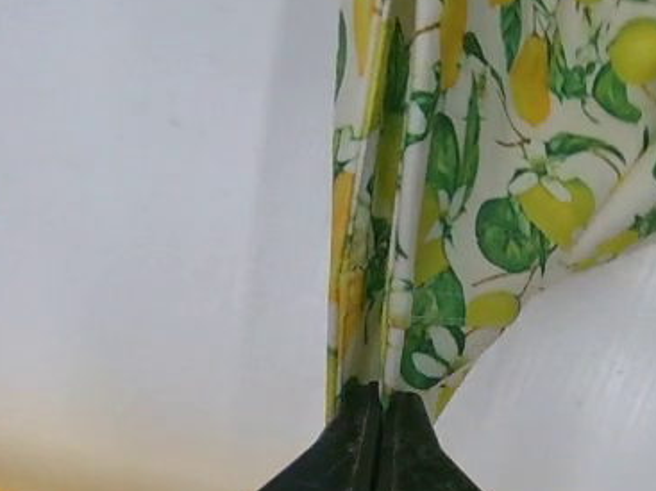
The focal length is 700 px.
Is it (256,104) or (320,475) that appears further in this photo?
(256,104)

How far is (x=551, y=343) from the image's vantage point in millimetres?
262

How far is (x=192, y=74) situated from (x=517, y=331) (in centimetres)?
15.5

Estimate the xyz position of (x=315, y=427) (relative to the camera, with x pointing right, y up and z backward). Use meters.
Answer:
(-0.005, -0.077, -0.291)

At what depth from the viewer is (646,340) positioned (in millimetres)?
254

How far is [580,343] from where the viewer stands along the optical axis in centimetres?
26.0

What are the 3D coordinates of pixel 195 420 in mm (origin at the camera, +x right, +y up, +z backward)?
(-56, -75, -302)

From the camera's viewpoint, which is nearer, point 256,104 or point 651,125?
point 651,125

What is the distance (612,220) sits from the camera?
0.221 meters

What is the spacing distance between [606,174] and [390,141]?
8.0cm

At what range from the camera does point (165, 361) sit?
0.981 feet

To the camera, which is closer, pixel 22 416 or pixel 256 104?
pixel 256 104

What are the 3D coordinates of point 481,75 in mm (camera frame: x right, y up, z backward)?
(48, 52, -219)

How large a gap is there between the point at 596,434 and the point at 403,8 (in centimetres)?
17.9

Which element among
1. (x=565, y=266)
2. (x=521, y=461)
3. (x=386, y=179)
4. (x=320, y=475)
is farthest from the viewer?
(x=521, y=461)

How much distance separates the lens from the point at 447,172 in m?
0.214

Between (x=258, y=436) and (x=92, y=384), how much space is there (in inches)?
2.95

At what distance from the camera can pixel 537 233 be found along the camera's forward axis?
0.226m

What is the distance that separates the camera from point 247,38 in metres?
0.265

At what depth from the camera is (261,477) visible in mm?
301

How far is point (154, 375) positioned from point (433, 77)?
17.7 cm

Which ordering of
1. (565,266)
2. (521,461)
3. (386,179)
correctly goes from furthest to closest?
(521,461)
(565,266)
(386,179)

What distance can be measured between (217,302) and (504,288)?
0.120m
